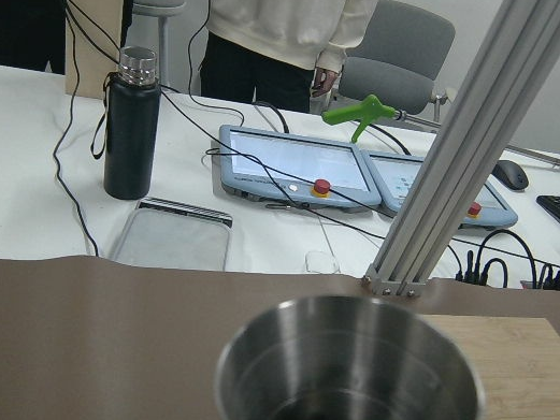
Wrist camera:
### How much more distant than the spot at (x=45, y=364) is the spot at (x=390, y=184)? [cm] Format: JSON
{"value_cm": 56.5}

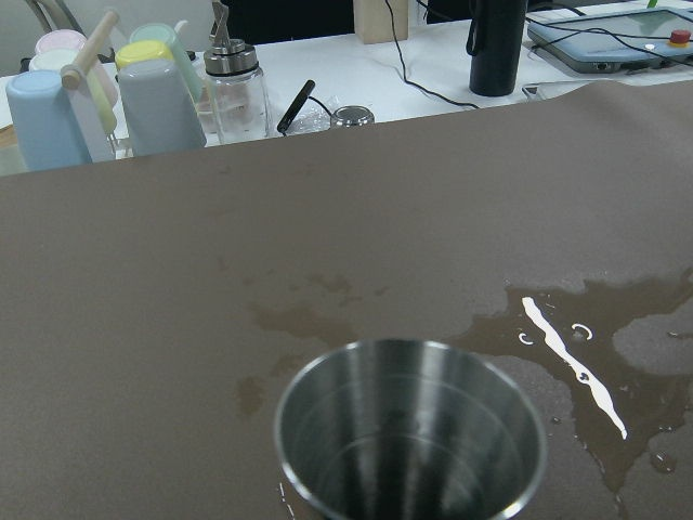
### How much more distant than the spot at (x=56, y=363) is the spot at (x=443, y=121)? [cm] Format: JSON
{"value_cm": 20.4}

